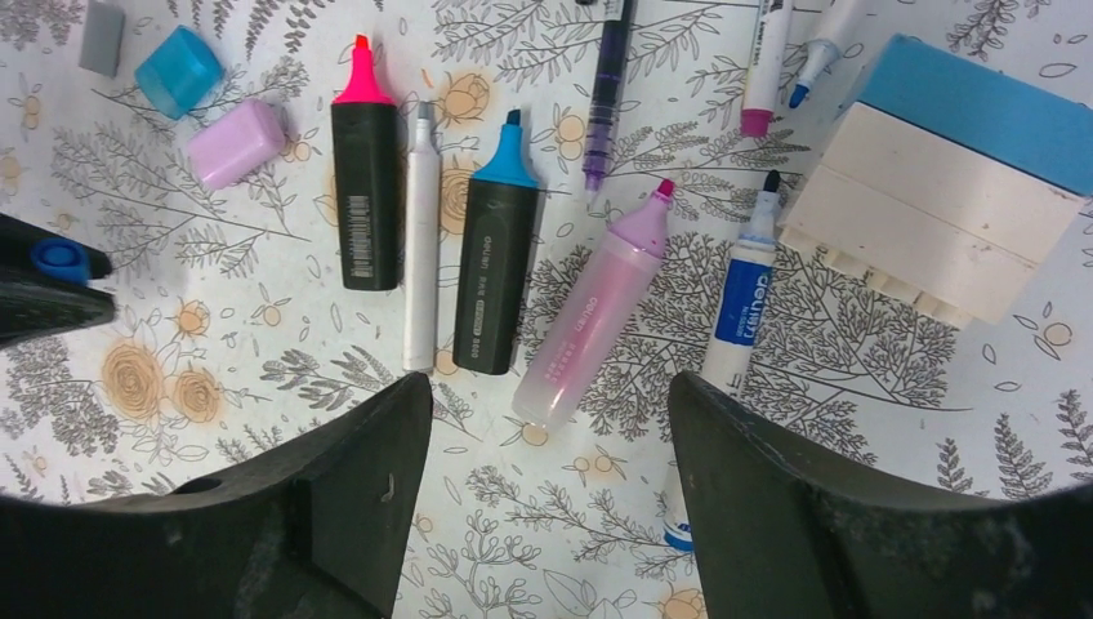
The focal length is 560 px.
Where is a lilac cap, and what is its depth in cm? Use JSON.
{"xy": [240, 141], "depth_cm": 22.7}
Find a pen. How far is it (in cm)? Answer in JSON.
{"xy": [609, 93], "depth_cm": 19.6}
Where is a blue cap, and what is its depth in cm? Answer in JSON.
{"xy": [58, 257], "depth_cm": 22.2}
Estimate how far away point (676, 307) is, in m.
0.21
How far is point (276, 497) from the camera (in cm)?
7.0
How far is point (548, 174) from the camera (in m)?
0.21
